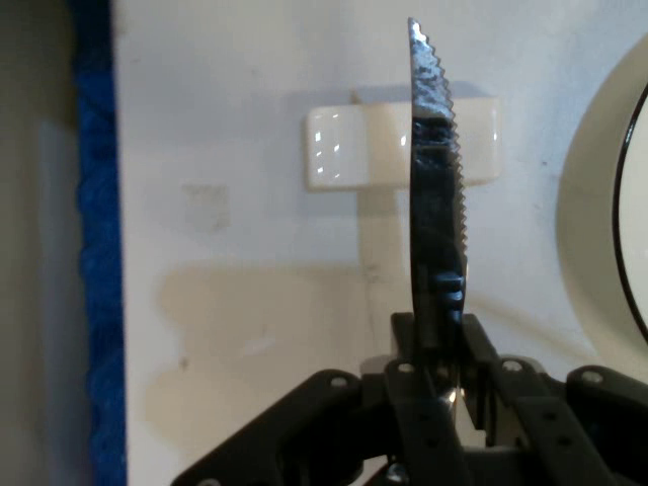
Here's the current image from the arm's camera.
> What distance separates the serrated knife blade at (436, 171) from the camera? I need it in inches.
Looks like 7 inches.
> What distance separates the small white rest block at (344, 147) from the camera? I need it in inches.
Looks like 9 inches.
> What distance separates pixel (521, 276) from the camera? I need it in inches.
Looks like 10 inches.
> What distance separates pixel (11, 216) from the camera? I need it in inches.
Looks like 22 inches.
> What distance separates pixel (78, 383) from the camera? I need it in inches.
Looks like 26 inches.
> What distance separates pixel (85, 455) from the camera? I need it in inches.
Looks like 27 inches.
